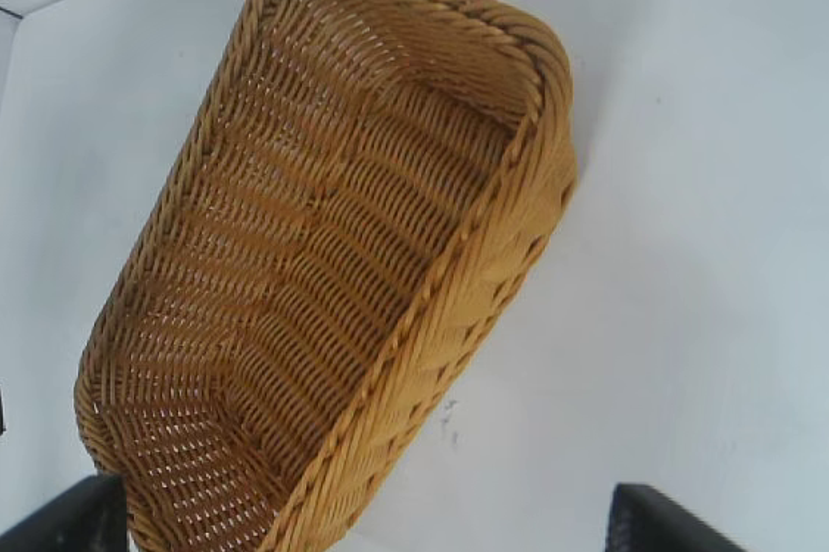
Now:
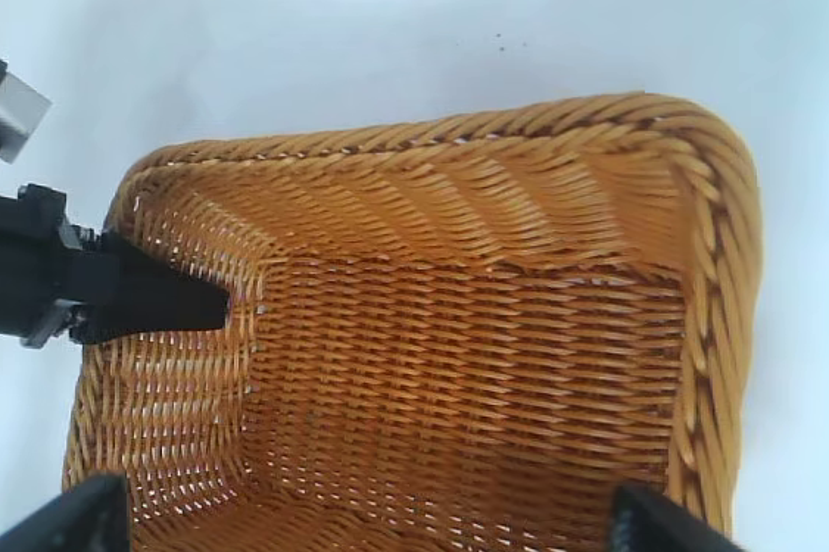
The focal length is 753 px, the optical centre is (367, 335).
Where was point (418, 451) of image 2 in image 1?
moved
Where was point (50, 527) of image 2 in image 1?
on the gripper
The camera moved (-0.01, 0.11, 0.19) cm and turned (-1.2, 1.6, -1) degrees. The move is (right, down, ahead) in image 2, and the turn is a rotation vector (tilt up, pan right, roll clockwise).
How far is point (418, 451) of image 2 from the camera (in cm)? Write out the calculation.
Same point in image 1: it moved, so can't triangulate
Estimated depth ≈ 35.9 cm
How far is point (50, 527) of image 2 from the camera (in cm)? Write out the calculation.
Same point in image 1: it moves with the camera, so can't triangulate
Estimated depth ≈ 9.8 cm
